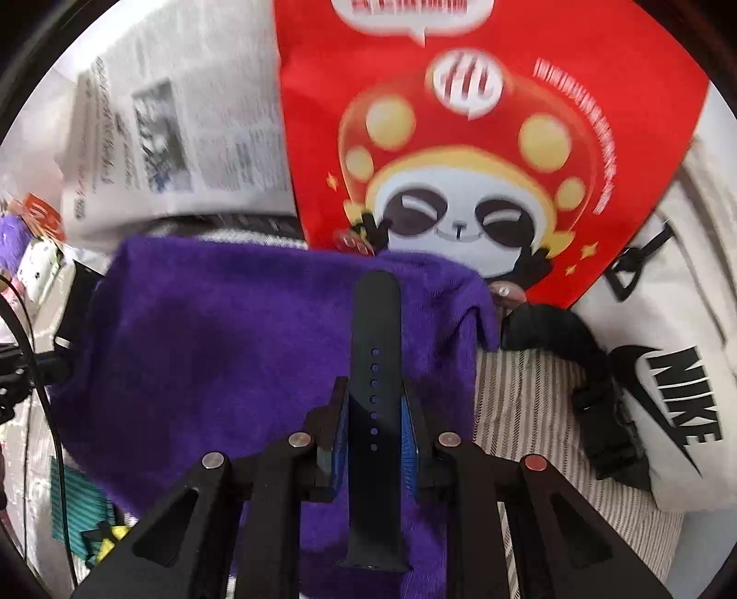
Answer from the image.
### Depth of the point at [277, 106] from the viewer?
5.0 inches

### What's the straight distance from the purple towel at pixel [230, 346] over to the black buckled strap at pixel [596, 366]?
10.6 inches

### If I drew a straight line from the point at [305, 100] to the black watch strap at pixel [376, 322], how long would it be?
5.1 inches

